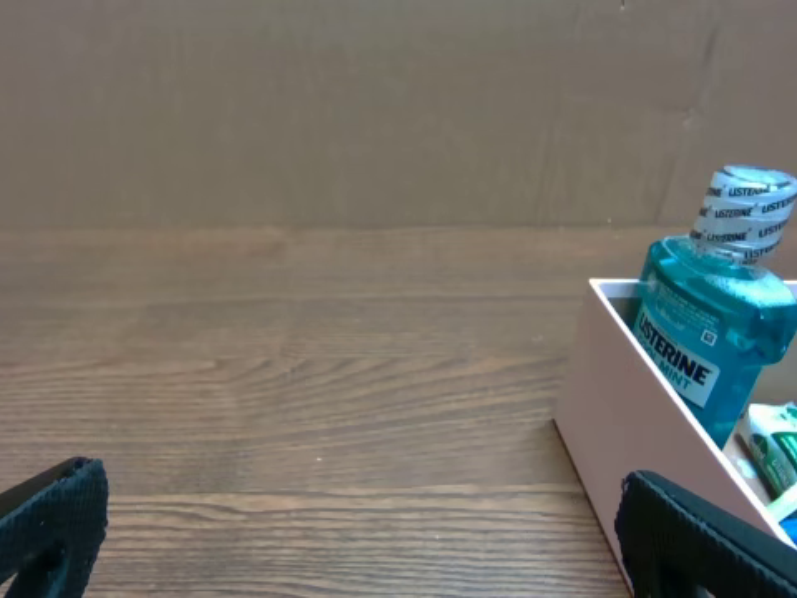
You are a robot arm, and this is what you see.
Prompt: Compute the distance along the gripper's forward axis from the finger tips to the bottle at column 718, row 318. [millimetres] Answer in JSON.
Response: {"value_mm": 133}

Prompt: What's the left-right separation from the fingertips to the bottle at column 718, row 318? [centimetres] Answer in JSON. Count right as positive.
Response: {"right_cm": 15.5}

